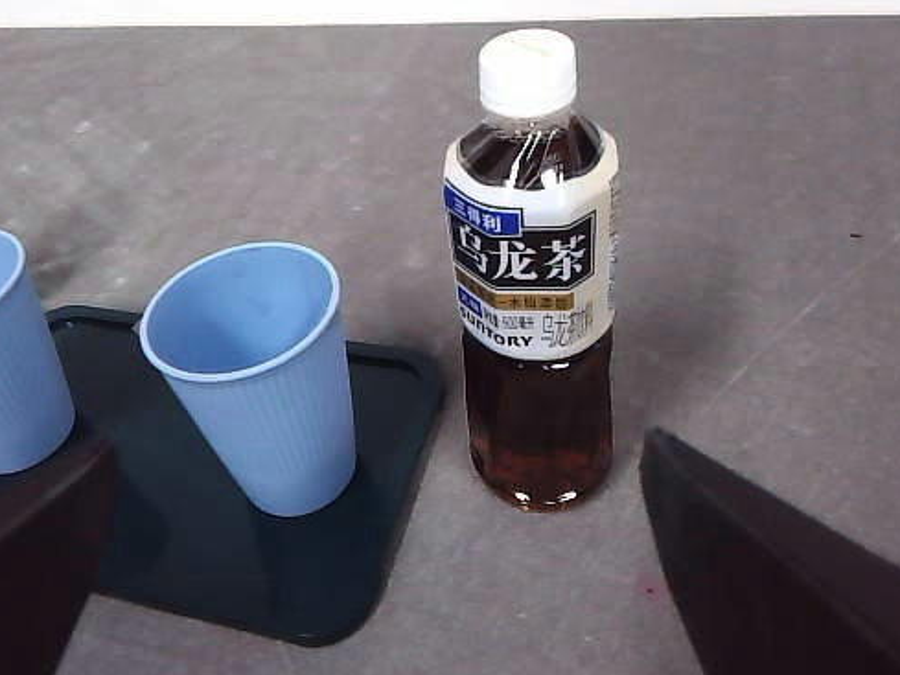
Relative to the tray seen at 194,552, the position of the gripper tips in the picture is higher.
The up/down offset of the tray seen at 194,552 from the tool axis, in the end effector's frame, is 7.4 in down.
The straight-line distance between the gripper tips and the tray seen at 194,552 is 11.3 in.
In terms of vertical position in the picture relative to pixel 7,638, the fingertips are further up.
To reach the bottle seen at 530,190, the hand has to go right.
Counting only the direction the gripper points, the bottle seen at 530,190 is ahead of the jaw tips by 6.0 in.
